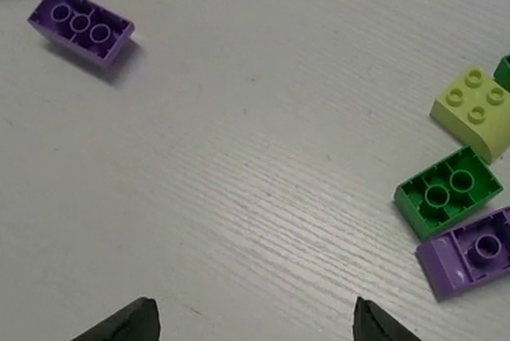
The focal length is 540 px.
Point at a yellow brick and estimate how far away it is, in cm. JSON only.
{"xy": [476, 110], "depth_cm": 30.1}
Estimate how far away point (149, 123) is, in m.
0.340
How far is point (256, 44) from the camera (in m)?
0.345
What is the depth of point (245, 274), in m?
0.312
